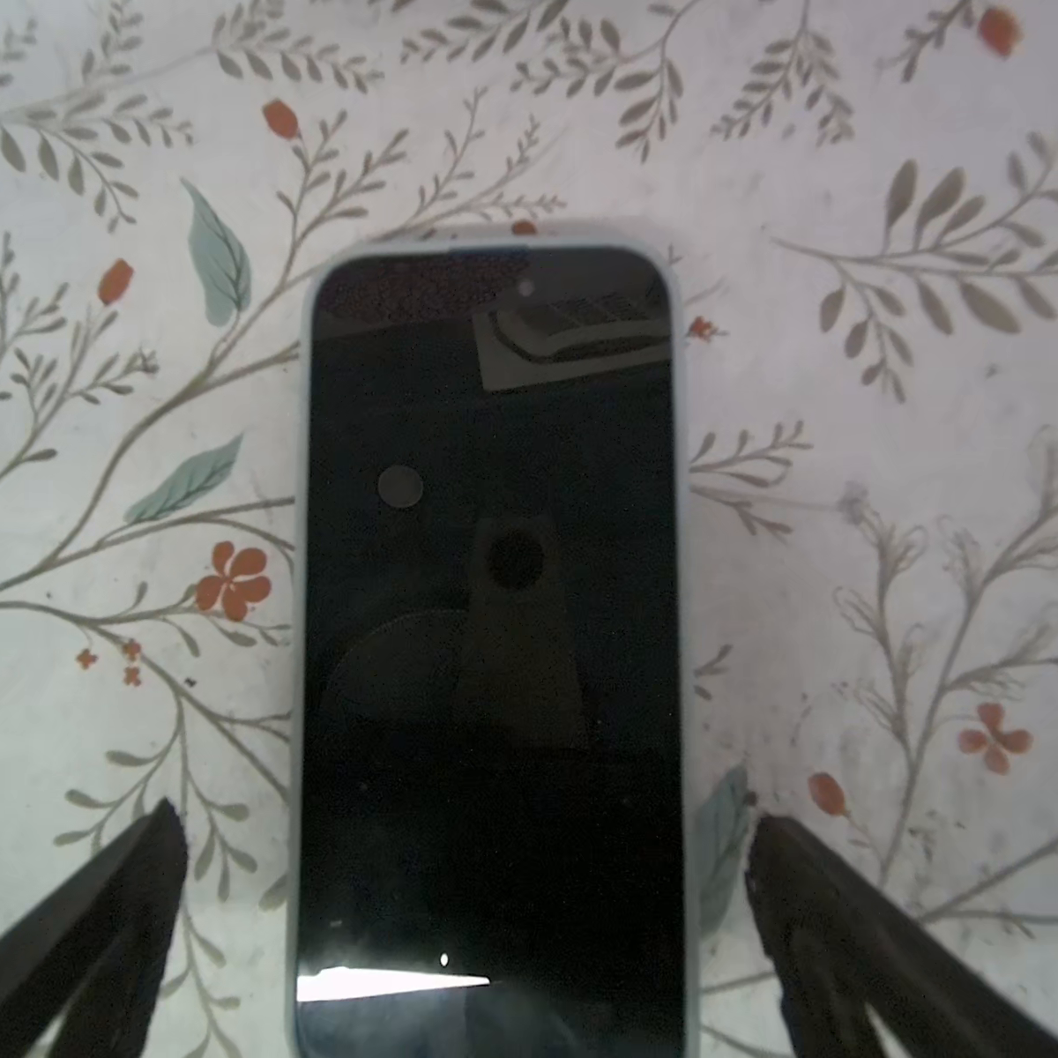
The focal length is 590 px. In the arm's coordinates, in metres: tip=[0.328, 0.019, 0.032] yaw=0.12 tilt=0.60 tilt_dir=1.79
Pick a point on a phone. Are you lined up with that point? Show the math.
Phone: at (490, 909)
Going straight down, the gripper lands at: (479, 811)
Error right in the picture ≈ 0.002 m
Error up in the picture ≈ -0.017 m
Picture right, in the arm's axes = (cos(yaw), sin(yaw)) = (cos(0.12), sin(0.12)) = (0.993, 0.120)
Picture up, in the arm's axes = (-sin(yaw), cos(yaw)) = (-0.120, 0.993)
Move = error right × picture right + error up × picture up = 0.002 × (0.993, 0.120) + (-0.017) × (-0.120, 0.993) = (0.004, -0.017) m
Goal = tip + move = (0.328, 0.019) + (0.004, -0.017) = (0.332, 0.002) m
Length of the move = √(0.004² + (-0.017)²) = 0.017 m
Lined up (within 0.02 m)? 0.017 < 0.02, so yes
